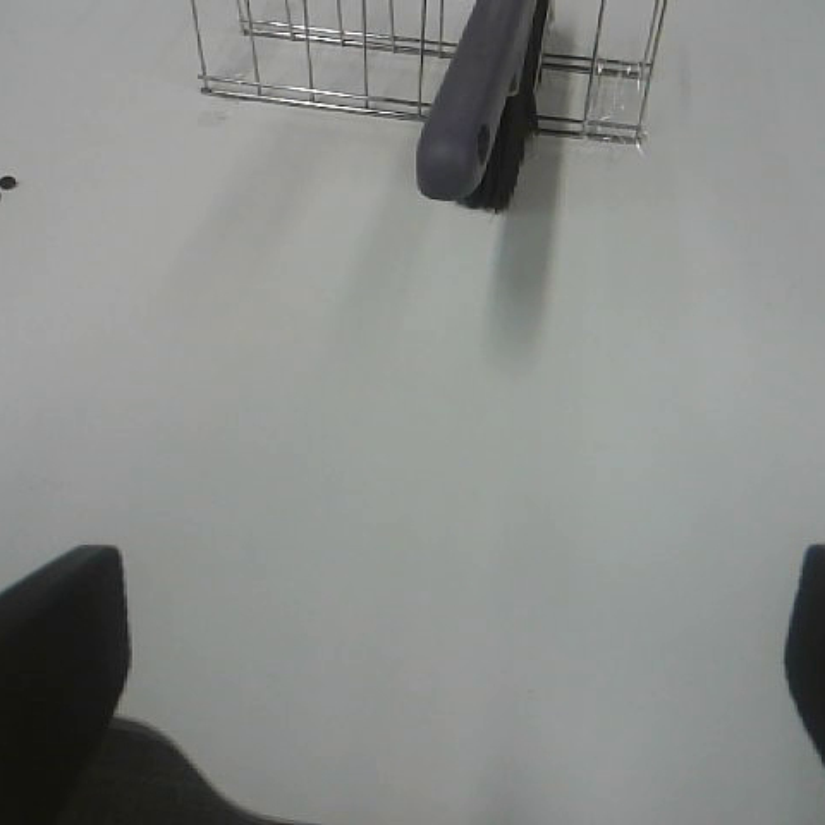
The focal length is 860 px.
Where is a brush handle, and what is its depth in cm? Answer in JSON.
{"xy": [461, 129], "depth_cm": 34.6}
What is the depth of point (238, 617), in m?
0.349
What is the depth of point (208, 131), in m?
0.554
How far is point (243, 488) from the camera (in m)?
0.387
